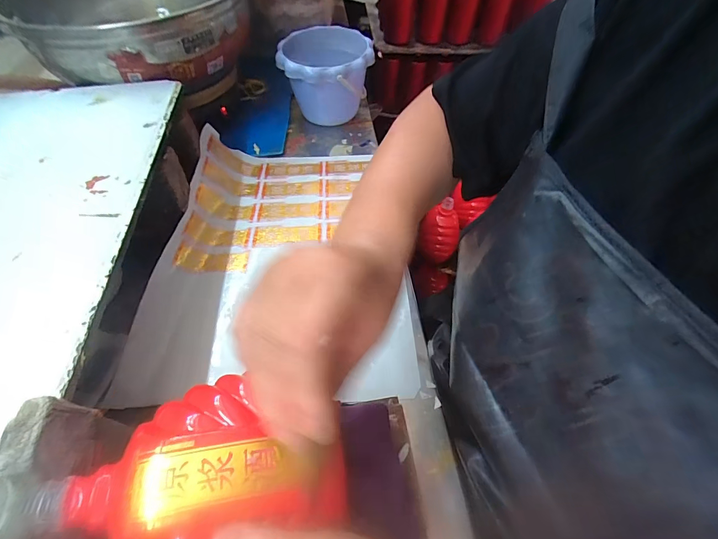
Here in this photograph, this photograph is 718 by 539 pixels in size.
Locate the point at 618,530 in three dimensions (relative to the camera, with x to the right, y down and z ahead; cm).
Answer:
(13.2, 13.2, 17.6)

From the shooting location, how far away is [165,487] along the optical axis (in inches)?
7.03

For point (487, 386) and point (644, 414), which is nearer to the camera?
point (644, 414)

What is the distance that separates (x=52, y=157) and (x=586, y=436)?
52.8cm

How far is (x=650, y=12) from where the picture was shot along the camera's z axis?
0.578 ft

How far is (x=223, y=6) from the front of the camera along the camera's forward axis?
45.0 cm

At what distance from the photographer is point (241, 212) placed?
0.505 meters

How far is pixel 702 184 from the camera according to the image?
160 mm

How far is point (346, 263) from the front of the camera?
16.9cm

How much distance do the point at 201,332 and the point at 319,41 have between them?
511 mm

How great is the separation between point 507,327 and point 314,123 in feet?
1.777

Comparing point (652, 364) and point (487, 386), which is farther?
point (487, 386)

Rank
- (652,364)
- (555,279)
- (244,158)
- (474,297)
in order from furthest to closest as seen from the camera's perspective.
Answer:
1. (244,158)
2. (474,297)
3. (555,279)
4. (652,364)

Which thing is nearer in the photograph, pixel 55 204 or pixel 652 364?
pixel 652 364

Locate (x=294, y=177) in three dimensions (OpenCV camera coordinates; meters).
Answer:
(-0.102, -0.145, 0.548)

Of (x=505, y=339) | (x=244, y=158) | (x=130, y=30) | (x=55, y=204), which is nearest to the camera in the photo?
(x=505, y=339)

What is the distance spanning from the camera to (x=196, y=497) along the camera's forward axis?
0.179m

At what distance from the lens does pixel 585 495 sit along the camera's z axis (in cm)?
18.7

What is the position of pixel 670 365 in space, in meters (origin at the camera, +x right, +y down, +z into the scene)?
(0.145, 0.045, 0.162)

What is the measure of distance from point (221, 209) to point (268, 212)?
6.5cm

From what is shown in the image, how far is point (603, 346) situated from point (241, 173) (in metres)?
0.514

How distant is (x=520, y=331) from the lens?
0.222 m

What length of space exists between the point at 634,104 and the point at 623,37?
0.038m
